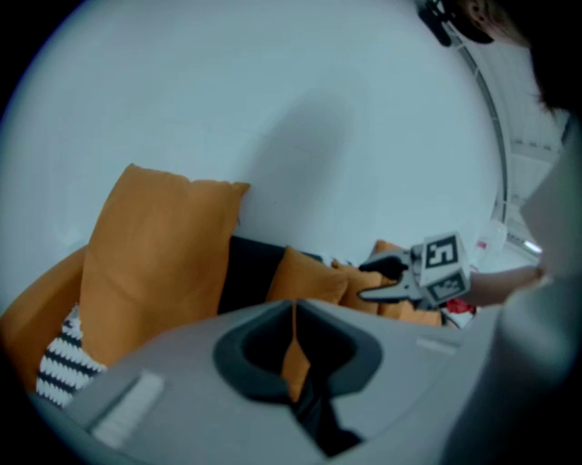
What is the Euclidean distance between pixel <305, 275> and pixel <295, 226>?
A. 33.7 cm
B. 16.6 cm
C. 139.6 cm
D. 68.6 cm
B

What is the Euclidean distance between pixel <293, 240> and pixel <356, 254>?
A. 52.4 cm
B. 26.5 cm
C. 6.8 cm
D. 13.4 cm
B

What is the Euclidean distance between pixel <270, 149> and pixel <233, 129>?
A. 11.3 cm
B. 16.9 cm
A

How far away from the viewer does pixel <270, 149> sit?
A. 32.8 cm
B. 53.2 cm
A

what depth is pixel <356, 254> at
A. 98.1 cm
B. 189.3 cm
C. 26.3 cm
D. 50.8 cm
D

